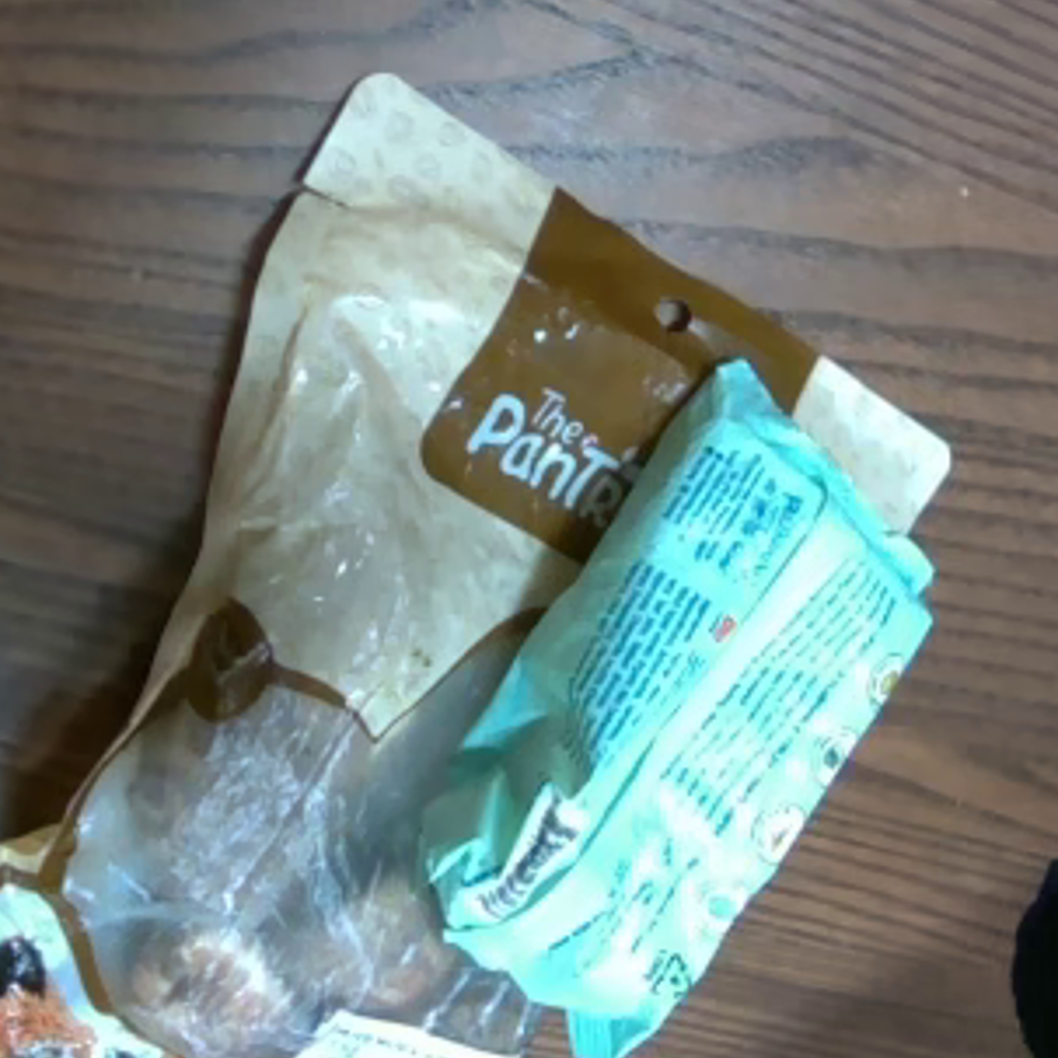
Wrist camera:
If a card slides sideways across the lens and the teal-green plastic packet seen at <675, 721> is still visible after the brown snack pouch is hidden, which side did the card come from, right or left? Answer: left
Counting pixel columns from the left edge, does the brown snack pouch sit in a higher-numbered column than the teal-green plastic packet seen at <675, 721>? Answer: no
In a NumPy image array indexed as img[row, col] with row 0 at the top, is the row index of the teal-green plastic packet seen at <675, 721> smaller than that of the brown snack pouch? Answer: no
